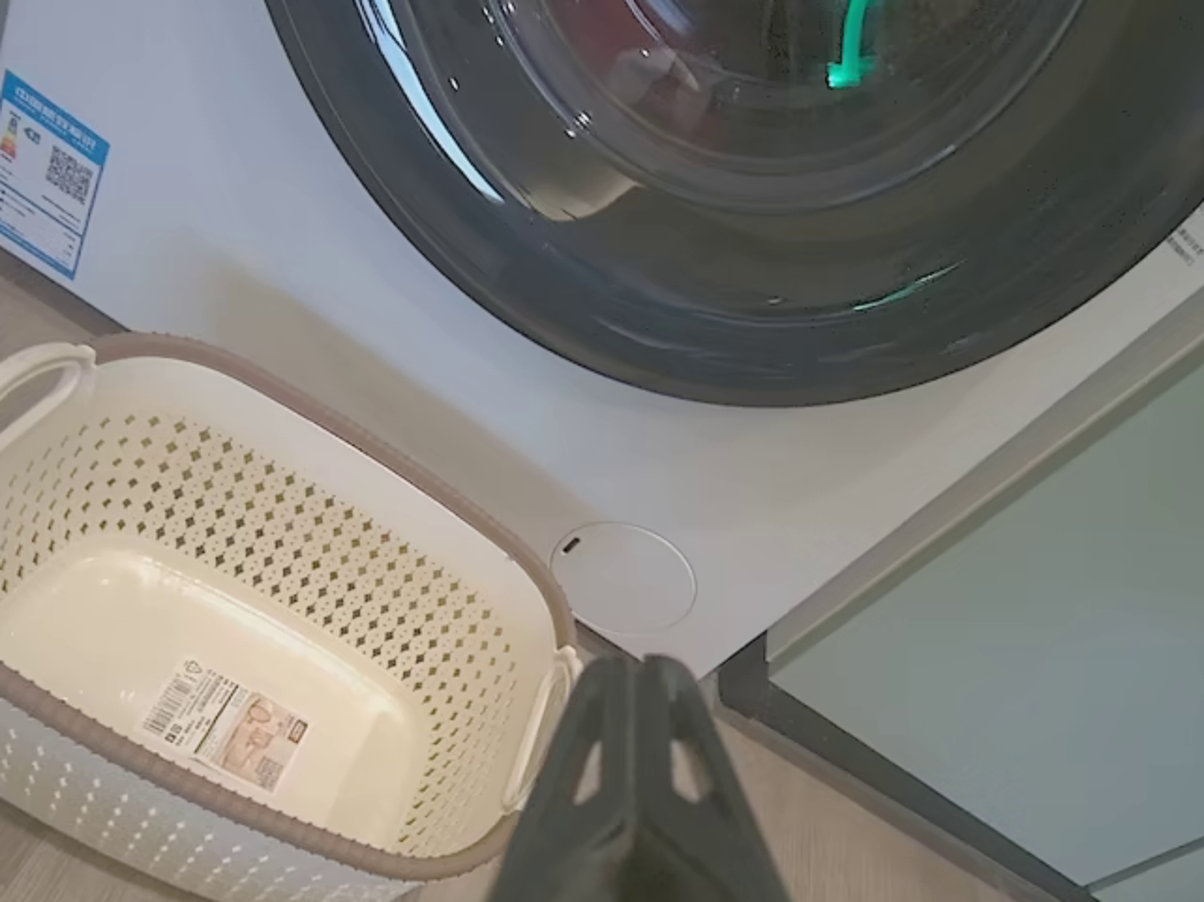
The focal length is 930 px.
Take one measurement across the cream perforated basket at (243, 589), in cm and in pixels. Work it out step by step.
Real span ≈ 25.2 cm
Edge pixels: (93, 848), (343, 420)
Apparent span = √((343 − 93)² + (848 − 420)²) = 496 px
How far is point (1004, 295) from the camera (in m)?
0.471
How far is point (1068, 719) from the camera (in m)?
0.727
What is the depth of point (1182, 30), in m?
0.395
